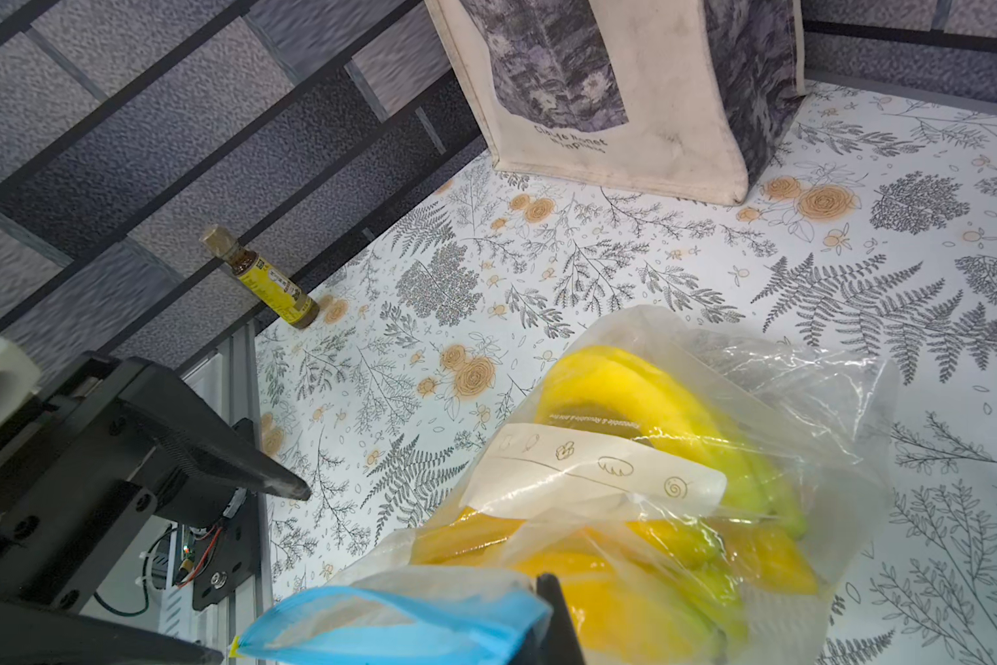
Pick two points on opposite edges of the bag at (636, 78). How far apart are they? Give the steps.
Physical size ≈ 36.7 cm
Endpoints: (458, 78), (803, 78)
Apparent size = 803 - 458 = 345 px
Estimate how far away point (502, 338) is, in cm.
45.2
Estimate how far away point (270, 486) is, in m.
0.216
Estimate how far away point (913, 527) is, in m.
0.244
